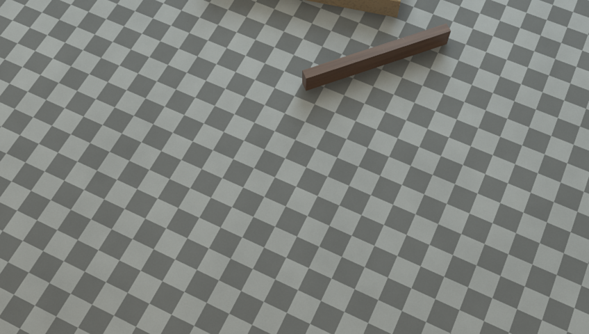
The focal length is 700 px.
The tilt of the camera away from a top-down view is 26 degrees.
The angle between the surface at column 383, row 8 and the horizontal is 90 degrees.
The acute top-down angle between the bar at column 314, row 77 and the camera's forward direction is 69 degrees.
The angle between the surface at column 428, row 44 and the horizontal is 90 degrees.
